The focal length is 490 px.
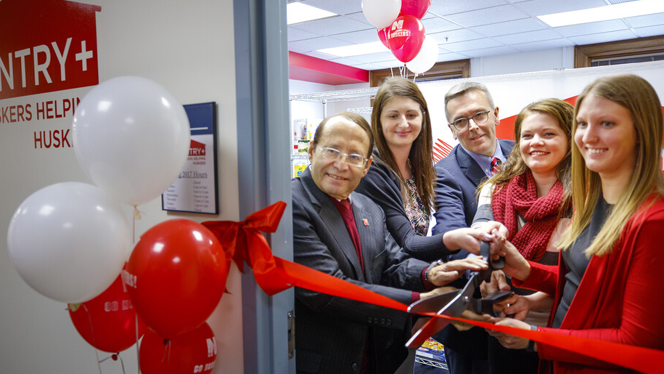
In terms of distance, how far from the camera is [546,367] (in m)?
1.36

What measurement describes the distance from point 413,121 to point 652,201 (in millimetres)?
964

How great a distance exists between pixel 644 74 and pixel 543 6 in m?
3.72

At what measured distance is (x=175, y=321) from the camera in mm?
1131

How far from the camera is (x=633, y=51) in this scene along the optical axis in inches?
312

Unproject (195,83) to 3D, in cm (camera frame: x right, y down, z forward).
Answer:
(-41, -31, 145)

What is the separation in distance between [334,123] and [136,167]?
2.22ft

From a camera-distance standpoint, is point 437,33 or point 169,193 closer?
point 169,193

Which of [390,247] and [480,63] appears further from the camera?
[480,63]

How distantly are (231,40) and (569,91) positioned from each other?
9.58 ft

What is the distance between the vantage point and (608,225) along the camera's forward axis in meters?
1.15

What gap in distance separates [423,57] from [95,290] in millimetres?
4485

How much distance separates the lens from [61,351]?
201 cm

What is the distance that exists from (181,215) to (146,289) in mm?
446

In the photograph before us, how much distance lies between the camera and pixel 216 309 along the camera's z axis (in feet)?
4.94

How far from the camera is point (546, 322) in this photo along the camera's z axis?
140 cm

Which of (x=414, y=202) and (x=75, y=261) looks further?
(x=414, y=202)

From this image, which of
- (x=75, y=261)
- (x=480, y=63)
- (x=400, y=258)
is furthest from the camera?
(x=480, y=63)

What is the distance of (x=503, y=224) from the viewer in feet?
5.06

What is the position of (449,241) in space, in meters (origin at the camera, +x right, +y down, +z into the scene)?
(0.37, 0.17, 1.58)

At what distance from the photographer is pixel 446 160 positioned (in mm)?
2185

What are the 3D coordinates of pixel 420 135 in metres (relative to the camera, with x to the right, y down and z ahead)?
(0.36, -0.21, 2.01)

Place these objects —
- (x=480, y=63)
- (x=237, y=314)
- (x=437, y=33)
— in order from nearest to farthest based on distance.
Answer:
1. (x=237, y=314)
2. (x=437, y=33)
3. (x=480, y=63)
